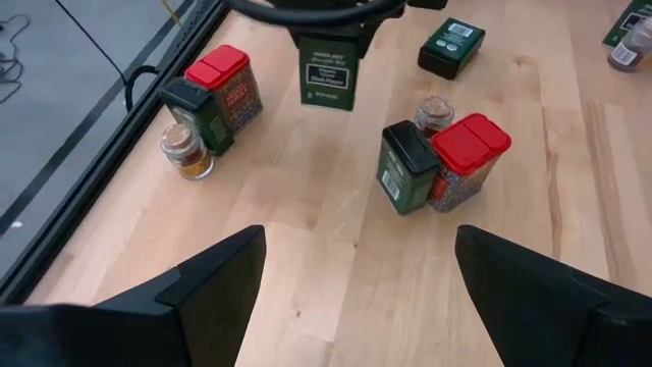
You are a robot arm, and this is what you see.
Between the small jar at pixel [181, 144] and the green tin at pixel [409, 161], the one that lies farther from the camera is the small jar.
